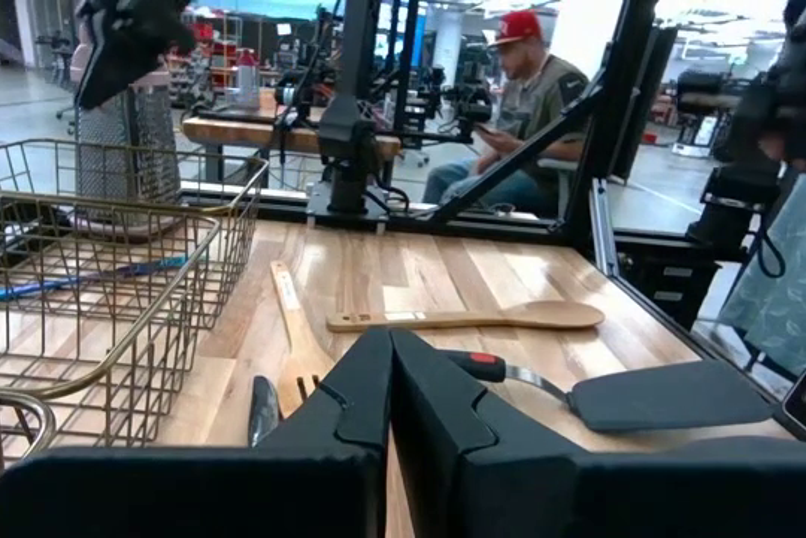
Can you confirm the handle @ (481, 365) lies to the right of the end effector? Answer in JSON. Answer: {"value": true}
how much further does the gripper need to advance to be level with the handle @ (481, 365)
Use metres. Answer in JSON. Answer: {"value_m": 0.244}
